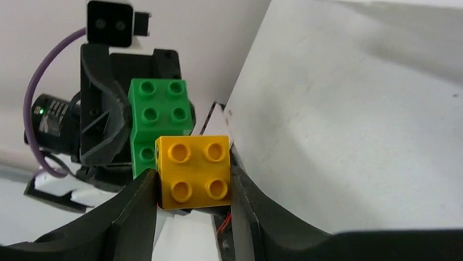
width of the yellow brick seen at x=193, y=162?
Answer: 3.1 centimetres
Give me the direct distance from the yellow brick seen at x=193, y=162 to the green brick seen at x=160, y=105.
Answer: 5.3 centimetres
